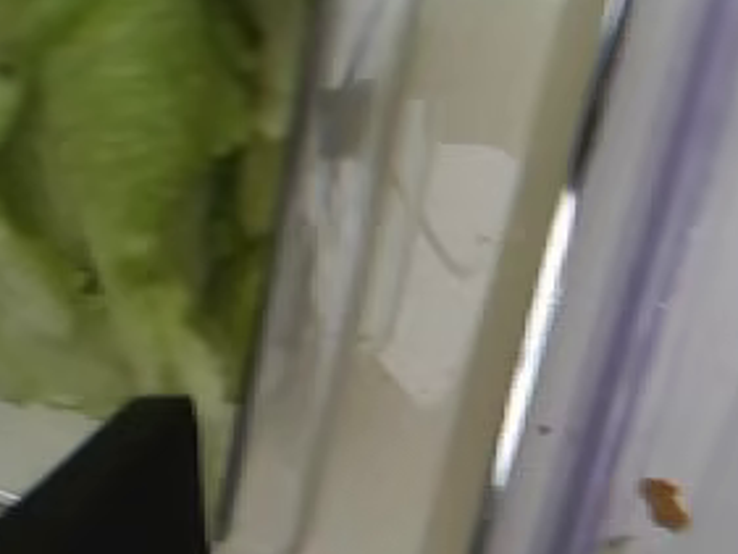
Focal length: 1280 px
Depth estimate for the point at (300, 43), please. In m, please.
I'd estimate 0.200m.

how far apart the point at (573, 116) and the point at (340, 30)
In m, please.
Roughly 0.046m.

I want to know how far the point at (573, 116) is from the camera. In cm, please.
It's 22.8cm away.

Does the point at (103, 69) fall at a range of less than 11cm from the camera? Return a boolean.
False

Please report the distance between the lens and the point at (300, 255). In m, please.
Approximately 0.235m.

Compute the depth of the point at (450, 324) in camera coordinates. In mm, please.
245mm.

